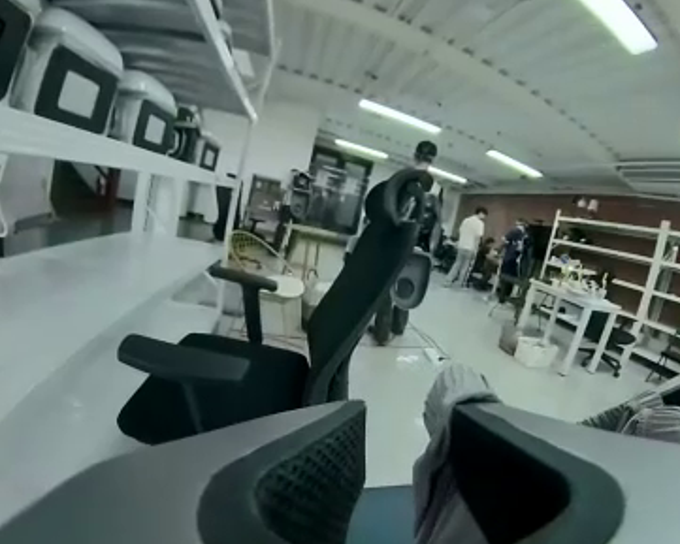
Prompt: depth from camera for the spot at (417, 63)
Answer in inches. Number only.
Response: 105.7

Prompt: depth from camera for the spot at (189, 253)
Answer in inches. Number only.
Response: 58.6

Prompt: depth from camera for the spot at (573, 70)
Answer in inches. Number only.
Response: 67.4

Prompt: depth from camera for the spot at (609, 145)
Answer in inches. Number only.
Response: 100.3

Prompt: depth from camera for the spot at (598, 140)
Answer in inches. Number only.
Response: 101.8

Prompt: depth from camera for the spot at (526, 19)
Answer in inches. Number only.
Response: 57.1

